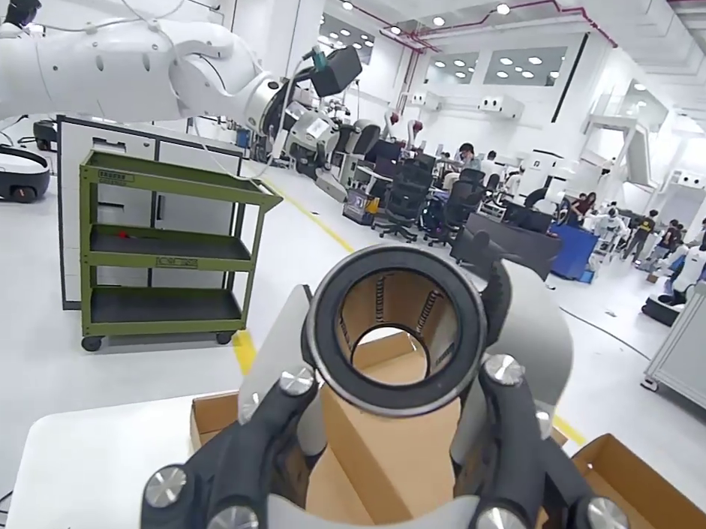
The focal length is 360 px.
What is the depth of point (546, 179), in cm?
330.1
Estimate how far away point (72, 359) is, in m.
1.292
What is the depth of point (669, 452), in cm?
179.0
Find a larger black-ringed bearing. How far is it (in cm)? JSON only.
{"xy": [420, 398], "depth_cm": 9.6}
